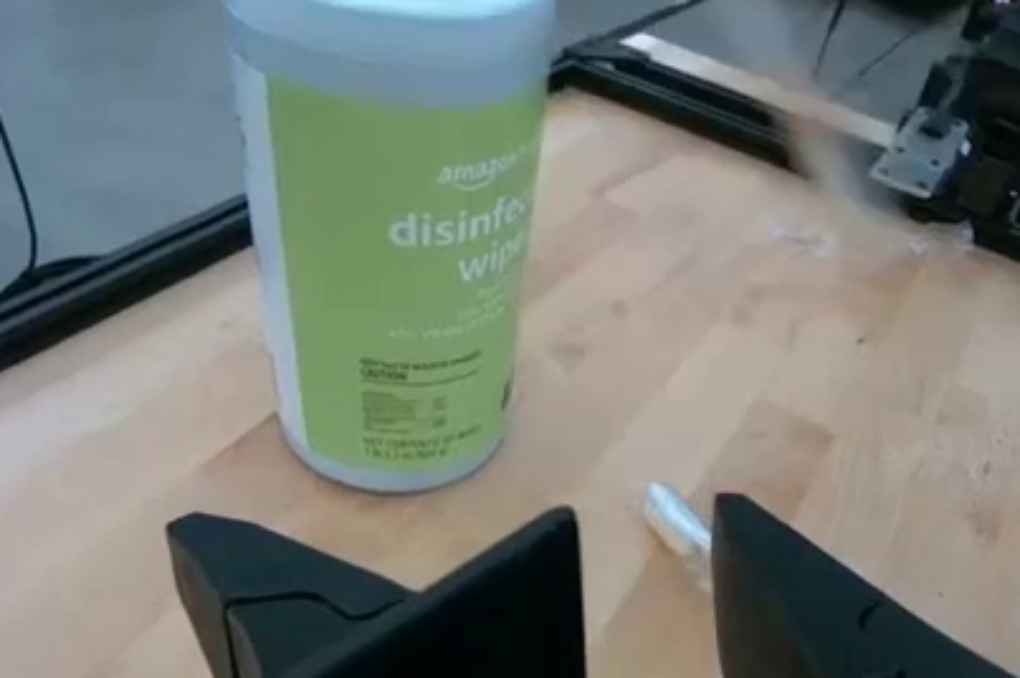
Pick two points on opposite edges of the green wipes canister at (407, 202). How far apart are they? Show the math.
Real size ≈ 10.0 cm
Endpoints: (249, 202), (532, 202)
Size in pixels = 532 - 249 = 283 px
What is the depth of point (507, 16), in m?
0.25
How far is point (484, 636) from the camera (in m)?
0.07
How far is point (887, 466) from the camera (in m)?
0.44
